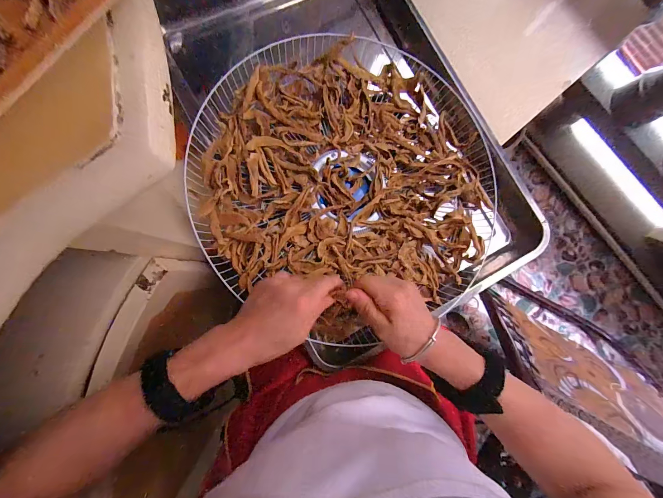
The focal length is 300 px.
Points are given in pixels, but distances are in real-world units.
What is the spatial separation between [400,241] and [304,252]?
0.473 feet

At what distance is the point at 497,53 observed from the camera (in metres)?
0.87

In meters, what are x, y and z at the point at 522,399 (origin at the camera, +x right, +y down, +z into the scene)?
(0.190, 0.149, 0.298)

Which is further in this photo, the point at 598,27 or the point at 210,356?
the point at 598,27

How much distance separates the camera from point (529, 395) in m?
0.30

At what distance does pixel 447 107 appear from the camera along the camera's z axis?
1.562ft

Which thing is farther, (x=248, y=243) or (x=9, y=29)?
(x=248, y=243)

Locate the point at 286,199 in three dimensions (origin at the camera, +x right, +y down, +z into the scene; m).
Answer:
(-0.063, -0.069, 0.419)

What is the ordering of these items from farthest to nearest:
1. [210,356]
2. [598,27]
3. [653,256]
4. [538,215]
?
[653,256]
[598,27]
[538,215]
[210,356]

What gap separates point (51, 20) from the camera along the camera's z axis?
0.497 feet

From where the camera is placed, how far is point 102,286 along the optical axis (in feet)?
0.90

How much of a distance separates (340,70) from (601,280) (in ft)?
3.47

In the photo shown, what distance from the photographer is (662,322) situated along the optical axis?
3.145 ft

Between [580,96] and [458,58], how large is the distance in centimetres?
35.7

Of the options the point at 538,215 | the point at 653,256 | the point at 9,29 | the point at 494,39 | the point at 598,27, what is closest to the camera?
the point at 9,29

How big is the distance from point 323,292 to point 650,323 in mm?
1233

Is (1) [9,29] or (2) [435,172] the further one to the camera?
(2) [435,172]

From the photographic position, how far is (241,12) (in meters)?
0.49

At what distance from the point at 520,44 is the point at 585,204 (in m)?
0.51

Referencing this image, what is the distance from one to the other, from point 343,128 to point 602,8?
2.285 feet

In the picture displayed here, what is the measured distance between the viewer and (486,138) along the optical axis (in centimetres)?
45.1

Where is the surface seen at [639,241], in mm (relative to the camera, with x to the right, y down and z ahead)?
(998, -24, 971)

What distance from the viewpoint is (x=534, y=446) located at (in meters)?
0.28
